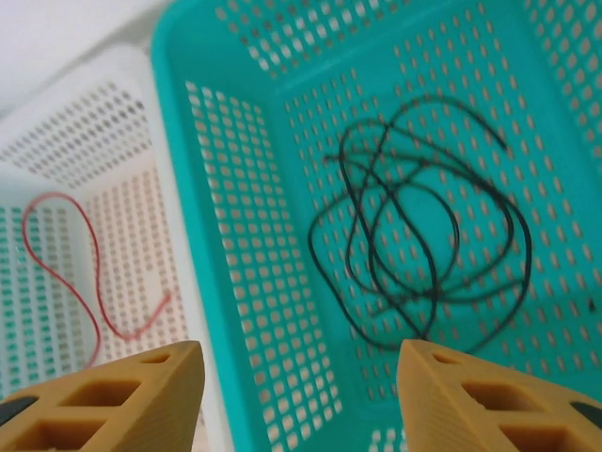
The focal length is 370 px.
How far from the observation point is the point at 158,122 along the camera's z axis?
249 millimetres

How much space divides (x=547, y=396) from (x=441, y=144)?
229mm

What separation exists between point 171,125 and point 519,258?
0.803 feet

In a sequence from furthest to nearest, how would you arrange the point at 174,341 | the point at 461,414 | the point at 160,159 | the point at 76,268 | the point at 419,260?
the point at 76,268
the point at 174,341
the point at 419,260
the point at 160,159
the point at 461,414

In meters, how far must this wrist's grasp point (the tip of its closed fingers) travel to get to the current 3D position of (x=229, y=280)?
0.142

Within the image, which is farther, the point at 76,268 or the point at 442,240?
the point at 76,268

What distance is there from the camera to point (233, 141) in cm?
27.8

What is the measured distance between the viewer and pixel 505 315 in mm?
243

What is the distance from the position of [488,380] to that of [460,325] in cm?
20.1

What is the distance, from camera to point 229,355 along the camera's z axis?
0.212 metres

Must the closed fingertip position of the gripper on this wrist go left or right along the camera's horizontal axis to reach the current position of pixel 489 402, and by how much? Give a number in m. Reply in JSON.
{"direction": "right", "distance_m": 0.038}

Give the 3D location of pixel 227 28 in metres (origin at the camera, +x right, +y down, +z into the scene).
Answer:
(-0.052, -0.141, 0.266)

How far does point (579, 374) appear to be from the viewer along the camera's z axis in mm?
224

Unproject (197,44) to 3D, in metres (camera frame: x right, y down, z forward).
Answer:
(-0.073, -0.129, 0.266)

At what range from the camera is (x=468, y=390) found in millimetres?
72

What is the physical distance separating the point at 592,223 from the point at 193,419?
0.827 ft

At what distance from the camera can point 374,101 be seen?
0.291 meters

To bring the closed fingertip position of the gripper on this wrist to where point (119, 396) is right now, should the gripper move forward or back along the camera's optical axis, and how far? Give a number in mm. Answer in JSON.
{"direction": "back", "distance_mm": 20}

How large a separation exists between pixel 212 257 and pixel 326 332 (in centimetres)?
11.6

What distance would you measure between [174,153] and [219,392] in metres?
0.150

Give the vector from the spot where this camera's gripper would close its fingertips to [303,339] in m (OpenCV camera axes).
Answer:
(0.003, 0.049, 0.172)

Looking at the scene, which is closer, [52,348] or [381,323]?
[381,323]

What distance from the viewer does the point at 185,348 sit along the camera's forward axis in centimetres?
8.5

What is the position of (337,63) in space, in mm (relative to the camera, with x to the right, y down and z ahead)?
(32, -132, 306)

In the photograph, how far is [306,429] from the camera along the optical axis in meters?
0.237

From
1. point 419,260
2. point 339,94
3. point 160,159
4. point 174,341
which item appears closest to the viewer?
point 160,159

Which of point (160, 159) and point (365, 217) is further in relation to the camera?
point (365, 217)
